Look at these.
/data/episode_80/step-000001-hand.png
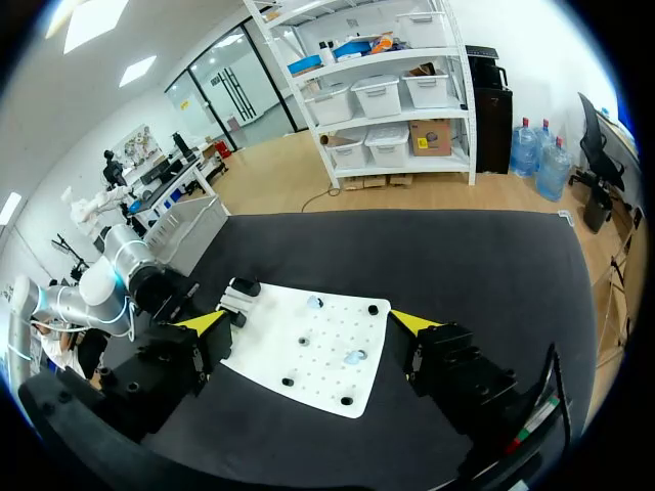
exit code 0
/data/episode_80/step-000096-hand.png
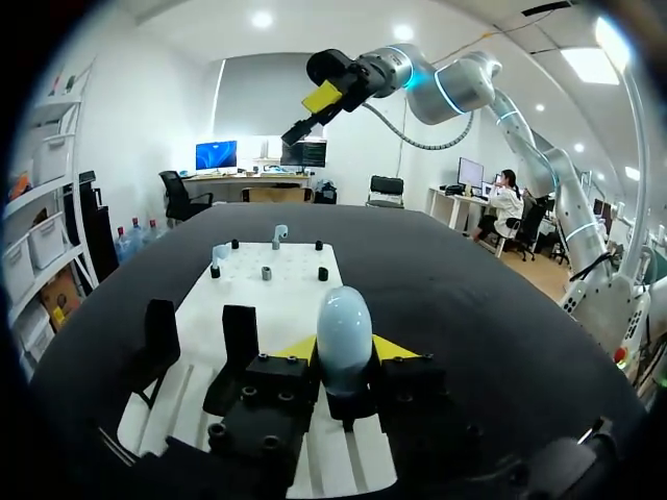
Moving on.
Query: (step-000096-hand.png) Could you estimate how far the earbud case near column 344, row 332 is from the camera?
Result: 0.09 m
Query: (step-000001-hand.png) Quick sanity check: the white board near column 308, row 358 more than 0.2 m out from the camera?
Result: Yes
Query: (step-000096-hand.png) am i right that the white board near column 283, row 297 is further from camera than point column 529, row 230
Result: No
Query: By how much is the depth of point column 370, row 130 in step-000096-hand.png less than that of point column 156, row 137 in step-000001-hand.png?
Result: 0.87 m
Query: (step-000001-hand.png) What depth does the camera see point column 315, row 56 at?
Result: 1.11 m
